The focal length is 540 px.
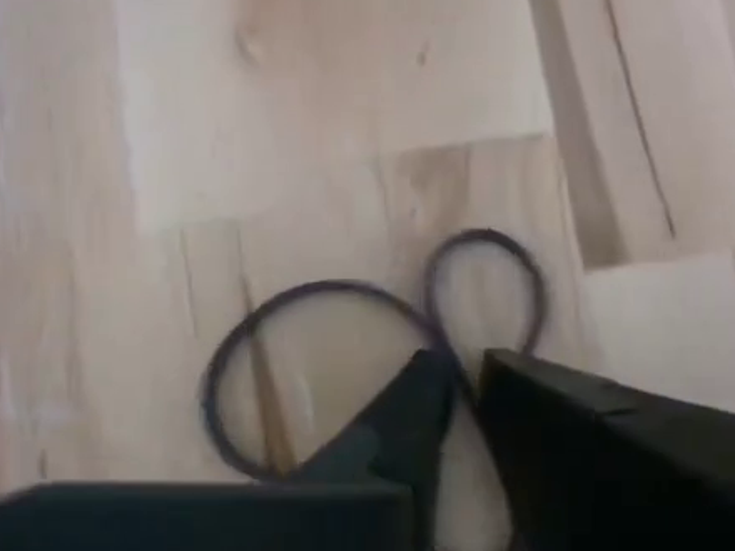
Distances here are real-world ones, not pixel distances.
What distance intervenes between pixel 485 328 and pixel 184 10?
0.247 ft

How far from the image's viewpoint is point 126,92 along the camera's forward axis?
0.309 ft

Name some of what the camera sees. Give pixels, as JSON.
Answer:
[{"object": "black band", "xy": [309, 333]}]

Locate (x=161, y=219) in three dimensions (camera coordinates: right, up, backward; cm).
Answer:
(-3.4, 0.9, -9.3)

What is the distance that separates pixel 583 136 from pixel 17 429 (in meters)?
0.106

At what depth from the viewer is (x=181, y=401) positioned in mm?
91

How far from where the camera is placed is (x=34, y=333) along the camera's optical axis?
9.1 cm

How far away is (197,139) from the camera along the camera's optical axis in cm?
9.4

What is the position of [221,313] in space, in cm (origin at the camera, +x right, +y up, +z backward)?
(-2.4, -0.6, -9.2)

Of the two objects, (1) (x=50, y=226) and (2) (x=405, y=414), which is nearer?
(2) (x=405, y=414)

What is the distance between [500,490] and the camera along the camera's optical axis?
0.297ft

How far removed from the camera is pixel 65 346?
91mm

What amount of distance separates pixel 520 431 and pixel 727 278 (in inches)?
1.93

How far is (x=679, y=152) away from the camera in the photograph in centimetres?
9.2

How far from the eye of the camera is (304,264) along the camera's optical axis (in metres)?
0.093

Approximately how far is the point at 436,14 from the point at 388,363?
0.062 m

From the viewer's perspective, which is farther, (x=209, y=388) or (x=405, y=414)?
(x=209, y=388)
